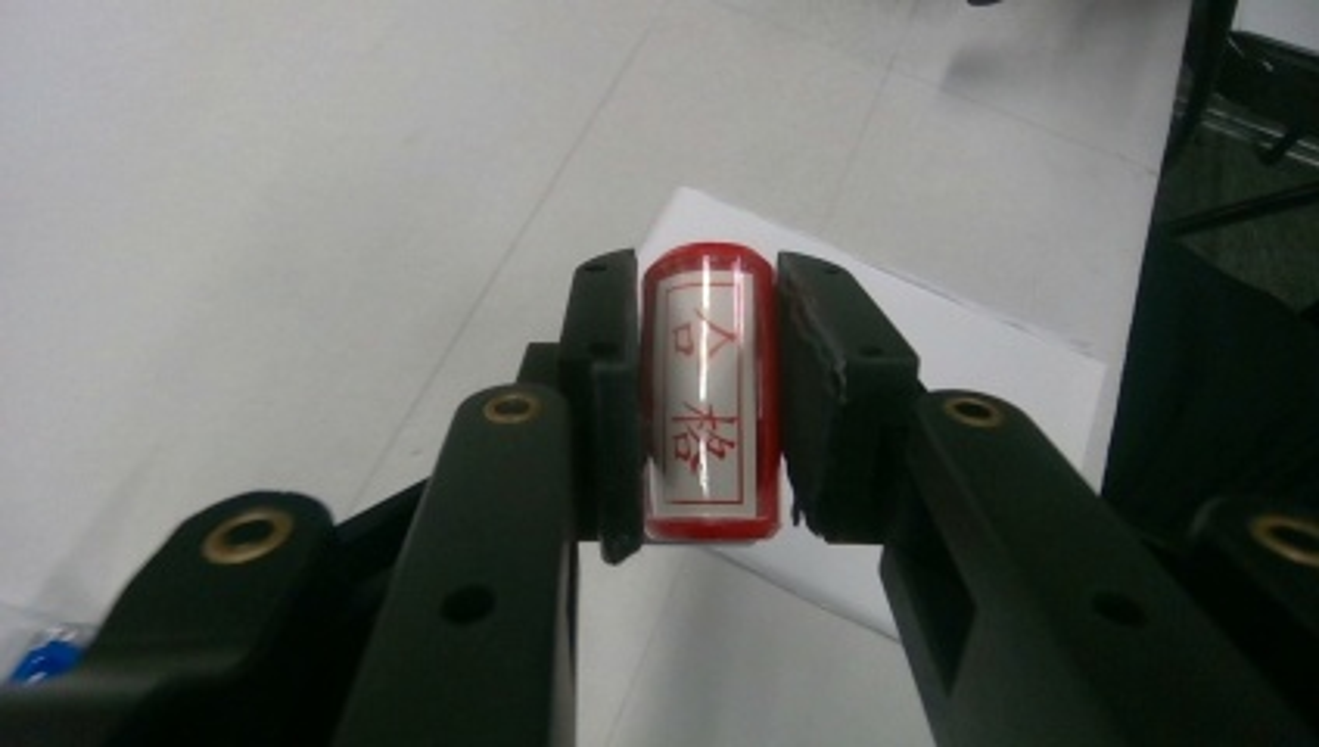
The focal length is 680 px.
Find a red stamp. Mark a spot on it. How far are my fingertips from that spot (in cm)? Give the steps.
Where the fingertips would meet: pixel (689, 344), depth ≈ 10.8 cm
Red stamp: pixel (710, 390), depth ≈ 10.3 cm
Ahead = object depth − fingertip depth = 10.3 − 10.8 = -0.5 cm
Right of the fingertips ≈ 0.3 cm
Down from the fingertips ≈ 0.7 cm
Straight-line distance = √(ahead² + right² + down²) = √((-0.5)² + 0.3² + 0.7²) = 0.9 cm
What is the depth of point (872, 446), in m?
0.086
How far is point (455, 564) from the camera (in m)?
0.058
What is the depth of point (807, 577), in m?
0.190
